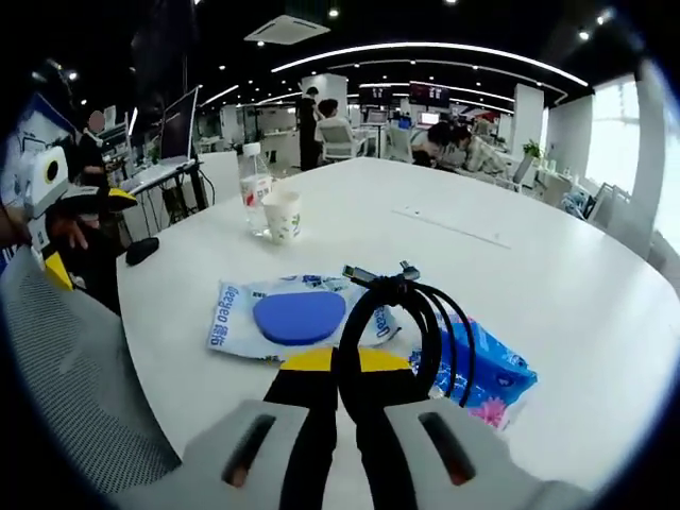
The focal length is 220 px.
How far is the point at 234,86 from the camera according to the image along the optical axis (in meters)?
4.17

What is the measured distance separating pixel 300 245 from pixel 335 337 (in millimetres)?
204

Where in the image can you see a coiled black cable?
[424,328]

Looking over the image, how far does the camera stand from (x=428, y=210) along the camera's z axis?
20.74 inches

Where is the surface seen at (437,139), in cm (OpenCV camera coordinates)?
(102.6, -122.2, 211.5)

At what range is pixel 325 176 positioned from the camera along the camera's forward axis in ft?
2.59

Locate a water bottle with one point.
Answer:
(252, 197)

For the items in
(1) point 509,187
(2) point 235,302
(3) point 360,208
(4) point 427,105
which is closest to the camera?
(2) point 235,302

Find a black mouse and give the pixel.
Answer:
[140, 251]

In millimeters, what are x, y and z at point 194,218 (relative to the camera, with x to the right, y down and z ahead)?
(-415, -89, 520)

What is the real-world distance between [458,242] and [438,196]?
279 mm

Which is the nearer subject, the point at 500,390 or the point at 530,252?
the point at 500,390

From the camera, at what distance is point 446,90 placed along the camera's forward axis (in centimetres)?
234.5

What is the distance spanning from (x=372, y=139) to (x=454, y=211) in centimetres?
338.2

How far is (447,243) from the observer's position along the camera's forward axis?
1.308 ft

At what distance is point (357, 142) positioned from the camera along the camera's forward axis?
2.78 meters

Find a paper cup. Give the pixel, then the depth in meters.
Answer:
(282, 216), 0.363 meters

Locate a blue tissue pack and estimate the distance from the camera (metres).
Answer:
(483, 372), 0.156 metres

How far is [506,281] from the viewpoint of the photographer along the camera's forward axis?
0.30 metres

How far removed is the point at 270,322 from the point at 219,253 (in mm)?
217

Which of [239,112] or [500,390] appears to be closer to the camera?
[500,390]

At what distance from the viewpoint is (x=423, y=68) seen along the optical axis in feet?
13.49
